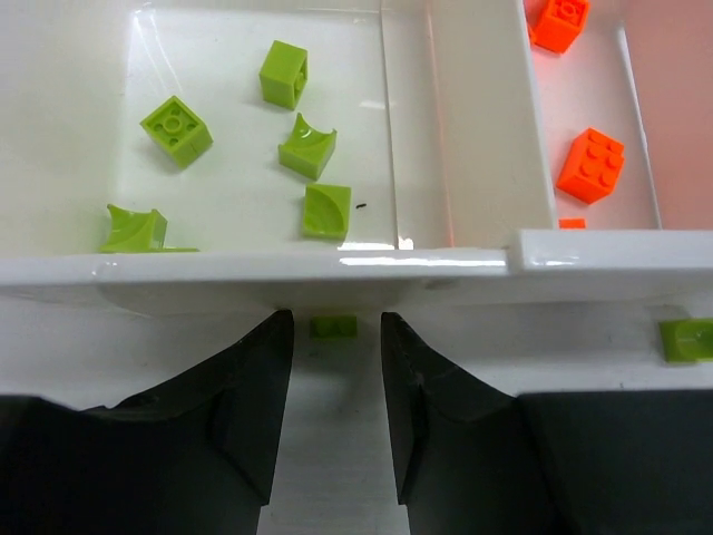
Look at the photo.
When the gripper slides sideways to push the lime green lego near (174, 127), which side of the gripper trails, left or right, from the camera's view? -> right
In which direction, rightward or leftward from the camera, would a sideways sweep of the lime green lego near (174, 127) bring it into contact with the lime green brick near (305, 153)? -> rightward
